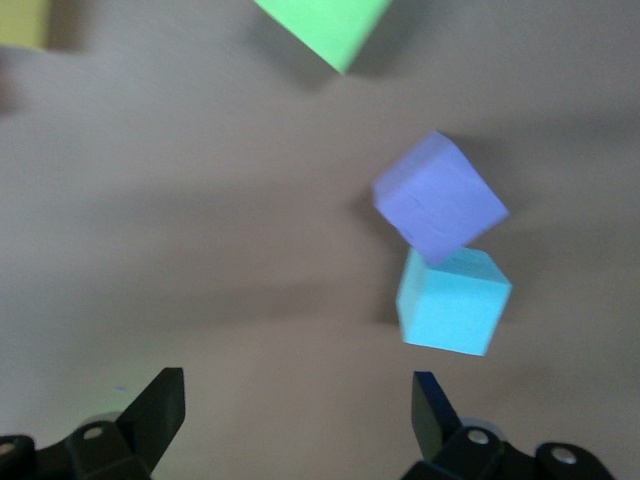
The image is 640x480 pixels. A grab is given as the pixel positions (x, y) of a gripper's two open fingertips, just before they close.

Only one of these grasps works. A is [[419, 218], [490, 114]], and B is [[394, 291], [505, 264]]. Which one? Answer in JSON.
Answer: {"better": "B", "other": "finger_hits_object"}

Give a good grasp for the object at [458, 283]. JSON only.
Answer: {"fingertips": [[404, 255], [509, 253]]}

